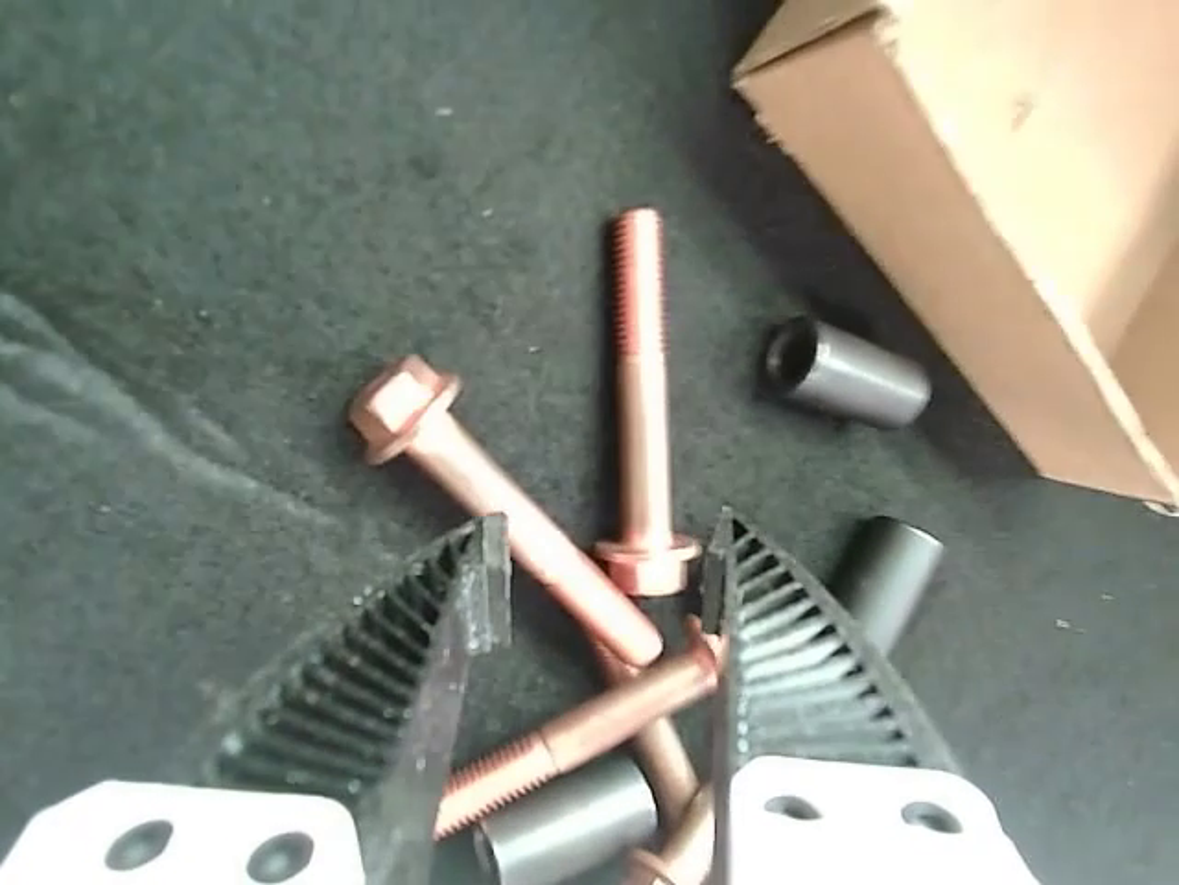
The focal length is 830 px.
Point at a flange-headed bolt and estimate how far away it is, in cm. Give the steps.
Location: (638, 389)
Edge pixels: (613, 226), (650, 594)
Size in the image = sqrt((650 - 613)^2 + (594 - 226)^2) = 370 px
Real size: about 8.1 cm
Depth = focal length * real size / size in the image = 830 * 8.1 / 370 = 18.2 cm
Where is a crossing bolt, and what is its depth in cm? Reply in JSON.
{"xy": [500, 487], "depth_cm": 16.0}
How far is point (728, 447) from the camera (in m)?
0.19
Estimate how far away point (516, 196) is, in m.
0.18
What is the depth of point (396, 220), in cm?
16.5
